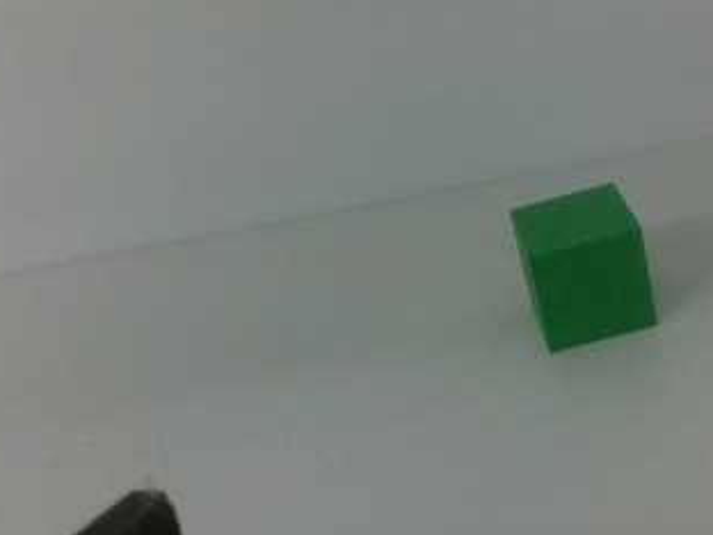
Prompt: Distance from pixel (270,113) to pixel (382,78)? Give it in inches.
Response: 2.8 inches

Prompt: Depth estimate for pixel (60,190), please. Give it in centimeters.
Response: 67.2 centimeters

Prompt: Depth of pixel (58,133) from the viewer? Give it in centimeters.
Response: 65.2 centimeters

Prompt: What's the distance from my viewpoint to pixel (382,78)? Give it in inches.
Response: 24.0 inches

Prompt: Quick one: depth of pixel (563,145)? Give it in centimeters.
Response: 61.6 centimeters

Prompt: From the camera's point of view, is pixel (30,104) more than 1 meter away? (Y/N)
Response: N

